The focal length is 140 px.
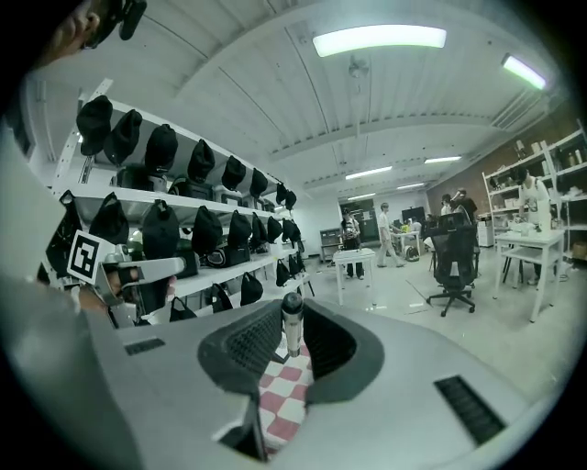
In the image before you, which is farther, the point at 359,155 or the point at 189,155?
the point at 359,155

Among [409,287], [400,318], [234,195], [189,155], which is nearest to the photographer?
[189,155]

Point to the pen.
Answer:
(292, 321)

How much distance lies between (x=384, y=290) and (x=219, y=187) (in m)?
2.795

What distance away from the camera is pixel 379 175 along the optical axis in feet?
12.917

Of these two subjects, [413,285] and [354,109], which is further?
[413,285]

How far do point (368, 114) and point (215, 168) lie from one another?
2379 millimetres

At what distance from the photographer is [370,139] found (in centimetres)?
231.4

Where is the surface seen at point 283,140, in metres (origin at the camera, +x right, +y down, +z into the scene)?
(-0.154, -1.659, 2.232)

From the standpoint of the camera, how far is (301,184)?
4.349 m

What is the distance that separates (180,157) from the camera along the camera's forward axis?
71.1 centimetres

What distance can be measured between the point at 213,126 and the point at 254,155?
0.973 meters

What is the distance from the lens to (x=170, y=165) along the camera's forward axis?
0.503 metres

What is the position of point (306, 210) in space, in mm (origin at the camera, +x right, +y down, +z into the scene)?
(533, -806, 5043)

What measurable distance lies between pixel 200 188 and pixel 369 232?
506.8 centimetres

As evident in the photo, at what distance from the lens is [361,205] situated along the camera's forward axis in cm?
457.0

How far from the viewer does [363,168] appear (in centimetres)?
367.8

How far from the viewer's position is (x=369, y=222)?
4.542 metres
